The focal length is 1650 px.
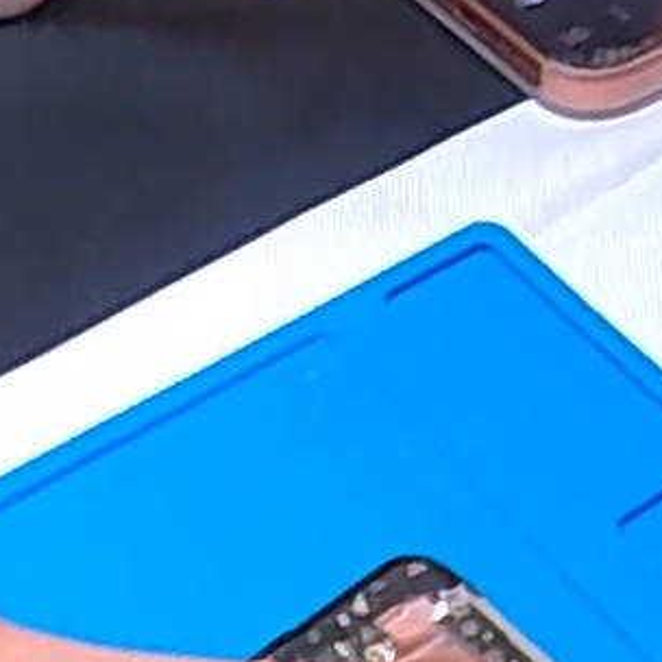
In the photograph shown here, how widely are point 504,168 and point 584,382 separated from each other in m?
0.07

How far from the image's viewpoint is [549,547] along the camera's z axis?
27.1cm

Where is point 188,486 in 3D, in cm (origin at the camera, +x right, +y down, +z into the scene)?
(-2.4, 2.7, 28.2)

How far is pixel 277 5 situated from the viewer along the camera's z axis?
37.5 centimetres

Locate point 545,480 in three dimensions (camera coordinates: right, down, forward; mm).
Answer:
(36, 25, 277)

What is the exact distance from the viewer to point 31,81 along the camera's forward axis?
0.36 metres

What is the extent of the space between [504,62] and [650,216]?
0.05 metres

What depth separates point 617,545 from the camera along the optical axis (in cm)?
26.8

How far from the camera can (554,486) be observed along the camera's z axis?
0.28m

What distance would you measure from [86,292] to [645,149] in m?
0.12

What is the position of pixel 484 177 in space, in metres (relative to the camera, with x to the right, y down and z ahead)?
(0.031, -0.031, 0.333)

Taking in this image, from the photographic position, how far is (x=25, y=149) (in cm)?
33.9

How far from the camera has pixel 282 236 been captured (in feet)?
1.05

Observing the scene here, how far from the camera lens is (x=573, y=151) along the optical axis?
13.23 inches

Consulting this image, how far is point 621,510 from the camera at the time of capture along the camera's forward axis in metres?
0.27

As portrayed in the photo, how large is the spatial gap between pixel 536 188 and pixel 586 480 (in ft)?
0.25
